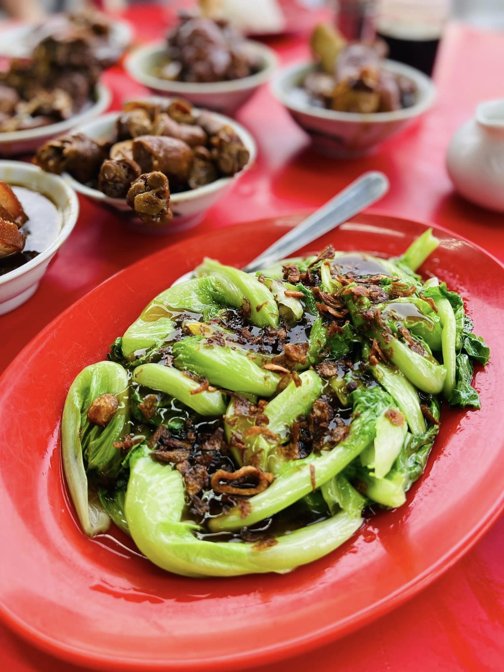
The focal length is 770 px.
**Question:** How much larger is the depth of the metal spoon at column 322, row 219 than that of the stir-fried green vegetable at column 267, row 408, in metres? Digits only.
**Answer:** 0.101

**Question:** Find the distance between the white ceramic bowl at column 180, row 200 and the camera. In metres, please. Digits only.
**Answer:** 0.427

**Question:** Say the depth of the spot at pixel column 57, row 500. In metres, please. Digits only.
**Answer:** 0.315

